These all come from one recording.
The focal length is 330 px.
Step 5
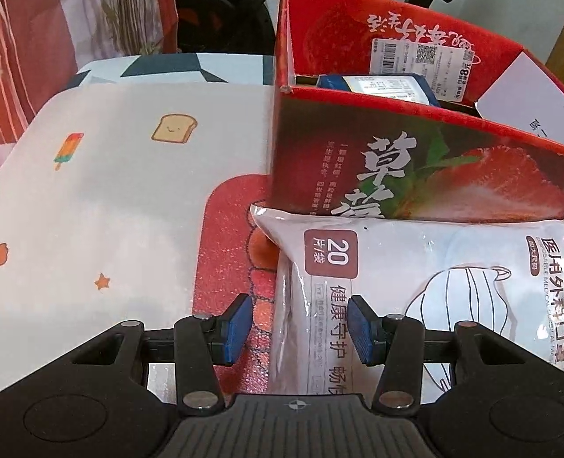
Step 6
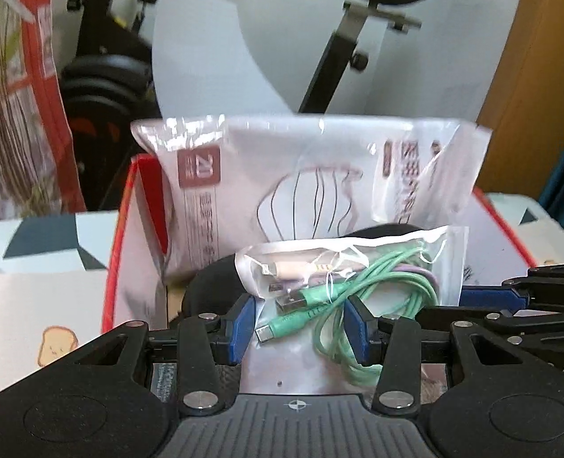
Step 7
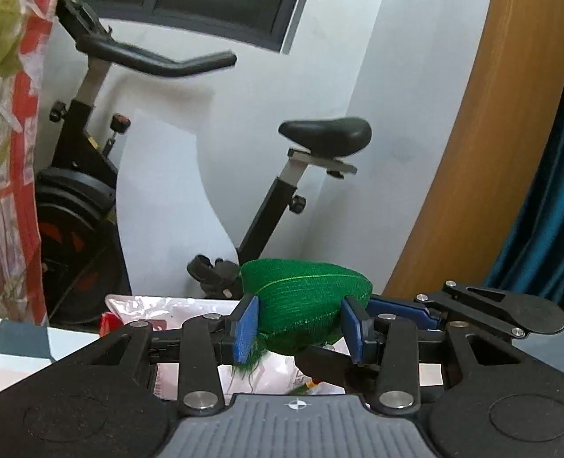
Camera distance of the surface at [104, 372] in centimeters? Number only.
6.5

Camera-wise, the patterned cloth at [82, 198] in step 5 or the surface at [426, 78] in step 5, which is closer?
patterned cloth at [82, 198] in step 5

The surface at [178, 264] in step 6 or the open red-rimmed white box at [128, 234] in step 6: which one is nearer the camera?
open red-rimmed white box at [128, 234] in step 6

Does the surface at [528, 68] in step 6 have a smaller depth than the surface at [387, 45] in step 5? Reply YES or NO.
NO

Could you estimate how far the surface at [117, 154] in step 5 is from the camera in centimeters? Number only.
28.3

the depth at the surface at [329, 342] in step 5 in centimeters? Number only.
16.0

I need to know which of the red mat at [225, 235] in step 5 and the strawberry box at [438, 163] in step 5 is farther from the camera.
red mat

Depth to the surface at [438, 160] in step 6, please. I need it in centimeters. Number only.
26.2

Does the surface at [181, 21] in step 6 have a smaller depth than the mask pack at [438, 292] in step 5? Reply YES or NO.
NO

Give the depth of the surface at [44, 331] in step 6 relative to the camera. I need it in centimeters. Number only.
24.6

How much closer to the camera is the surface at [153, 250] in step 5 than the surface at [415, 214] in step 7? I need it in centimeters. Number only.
51.4

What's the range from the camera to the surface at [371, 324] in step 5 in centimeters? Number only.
10.8

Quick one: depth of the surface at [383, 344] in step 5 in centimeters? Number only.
10.0

